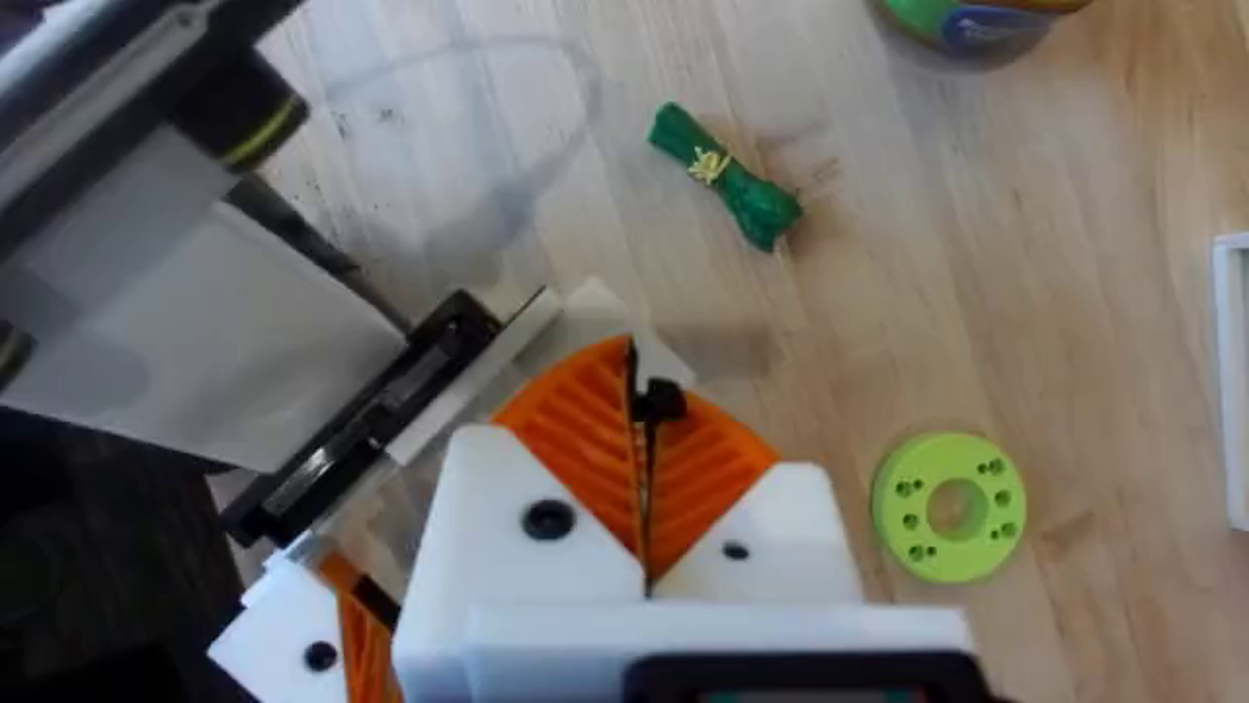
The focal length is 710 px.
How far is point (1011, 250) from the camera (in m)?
0.44
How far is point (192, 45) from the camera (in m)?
0.12
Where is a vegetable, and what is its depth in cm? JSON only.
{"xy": [723, 174], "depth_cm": 40.2}
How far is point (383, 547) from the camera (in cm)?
40.8
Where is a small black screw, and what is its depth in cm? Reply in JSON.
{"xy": [656, 407], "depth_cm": 17.9}
